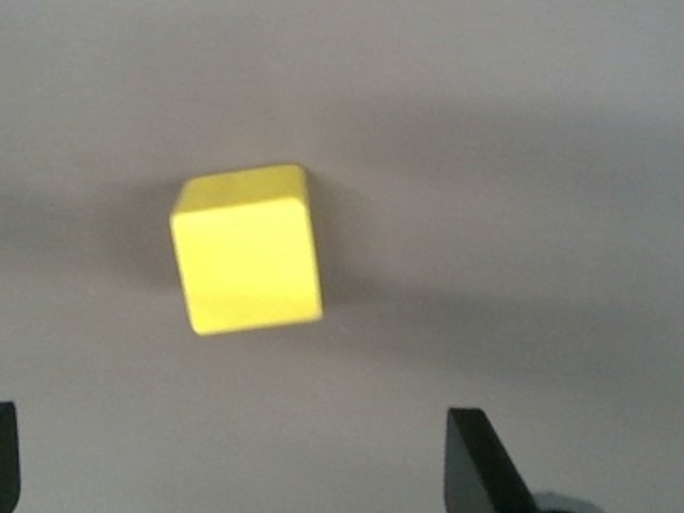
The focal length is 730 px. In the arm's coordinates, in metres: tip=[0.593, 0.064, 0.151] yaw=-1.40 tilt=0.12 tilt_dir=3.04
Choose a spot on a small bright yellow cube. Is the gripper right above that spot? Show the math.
Small bright yellow cube: at (241, 222)
Going straight down, the gripper lands at: (263, 255)
Offset right in the picture: about -0.008 m
Offset up in the picture: about 0.013 m
Picture right, in the arm's axes = (cos(yaw), sin(yaw)) = (cos(-1.40), sin(-1.40)) = (0.170, -0.985)
Picture up, in the arm's axes = (-sin(yaw), cos(yaw)) = (0.985, 0.170)
Move = offset right * picture right + offset up * picture up = -0.008 * (0.170, -0.985) + 0.013 * (0.985, 0.170) = (0.011, 0.010) m
Target = tip + move = (0.593, 0.064) + (0.011, 0.010) = (0.604, 0.074) m
Length of the move = sqrt(0.011^2 + 0.010^2) = 0.015 m
Lined up (within 0.02 m)? 0.015 < 0.02, so yes
